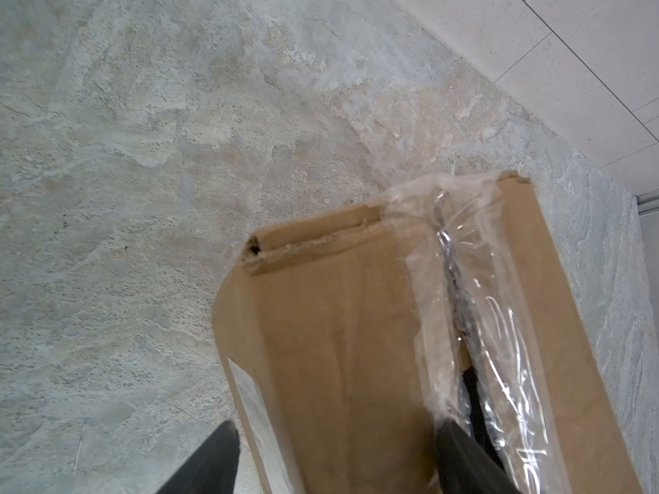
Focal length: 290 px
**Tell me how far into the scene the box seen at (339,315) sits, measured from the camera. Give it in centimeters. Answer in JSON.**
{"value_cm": 8.1}

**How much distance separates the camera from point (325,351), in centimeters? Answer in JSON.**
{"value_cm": 7.8}

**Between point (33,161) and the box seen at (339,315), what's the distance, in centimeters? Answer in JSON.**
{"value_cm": 22.0}

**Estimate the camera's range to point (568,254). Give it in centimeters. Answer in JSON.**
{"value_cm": 43.1}

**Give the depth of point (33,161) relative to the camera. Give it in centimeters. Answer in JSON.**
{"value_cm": 18.5}

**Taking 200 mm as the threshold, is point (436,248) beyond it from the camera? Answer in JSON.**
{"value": false}

